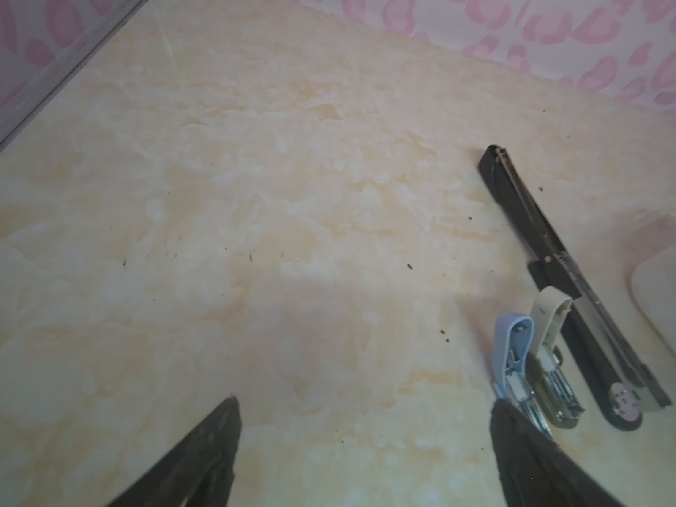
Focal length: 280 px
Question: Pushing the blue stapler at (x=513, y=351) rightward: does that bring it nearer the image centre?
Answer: no

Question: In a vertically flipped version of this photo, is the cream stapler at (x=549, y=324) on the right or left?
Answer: right

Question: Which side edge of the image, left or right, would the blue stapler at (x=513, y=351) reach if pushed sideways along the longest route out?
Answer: left

